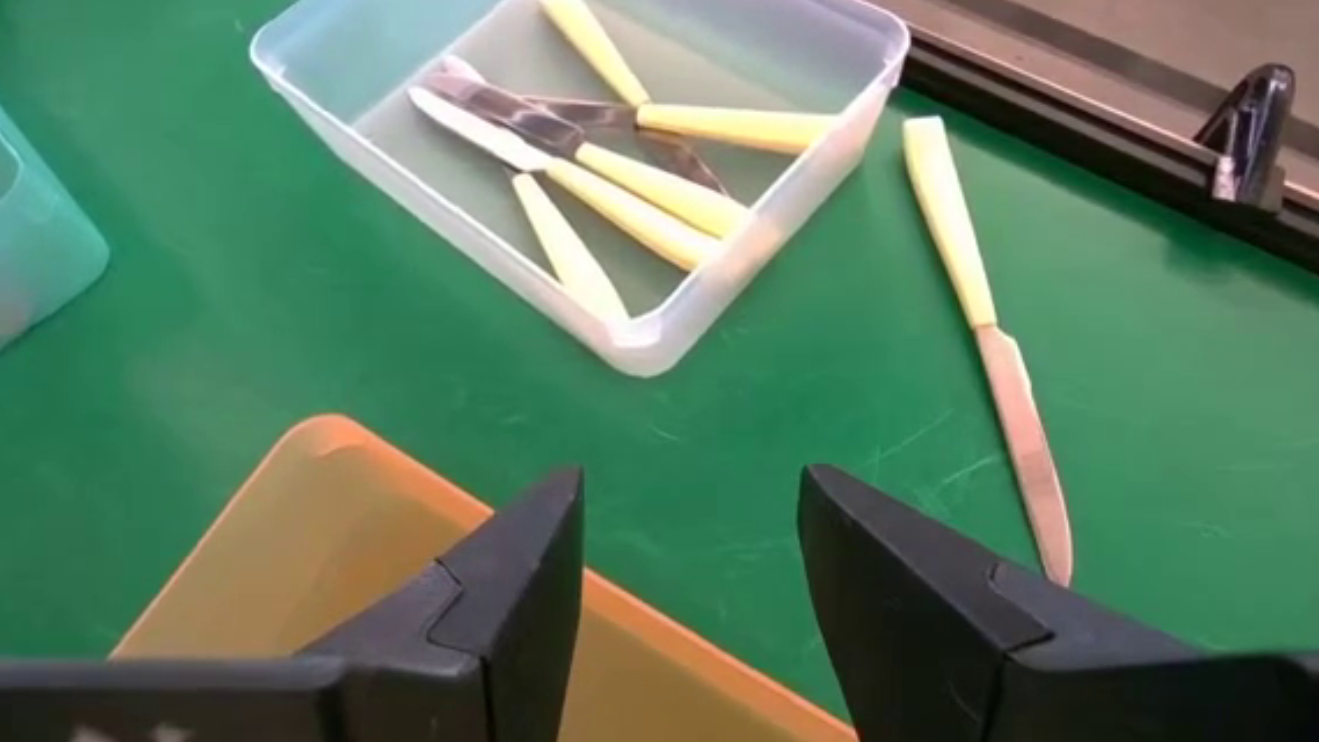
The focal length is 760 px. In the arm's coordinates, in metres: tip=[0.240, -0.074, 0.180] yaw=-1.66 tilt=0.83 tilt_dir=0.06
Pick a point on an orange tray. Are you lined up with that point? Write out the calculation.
Orange tray: at (684, 726)
Where the gripper would land if lowered vertically: (749, 657)
Offset right in the picture: about -0.024 m
Offset up in the picture: about -0.023 m
Picture right, in the arm's axes = (cos(yaw), sin(yaw)) = (cos(-1.66), sin(-1.66)) = (-0.089, -0.996)
Picture up, in the arm's axes = (-sin(yaw), cos(yaw)) = (0.996, -0.089)
Move = offset right * picture right + offset up * picture up = -0.024 * (-0.089, -0.996) + (-0.023) * (0.996, -0.089) = (-0.021, 0.026) m
Target = tip + move = (0.240, -0.074) + (-0.021, 0.026) = (0.219, -0.048) m
Length of the move = sqrt((-0.021)^2 + 0.026^2) = 0.033 m
Lined up (within 0.02 m)? 0.033 >= 0.02, so no
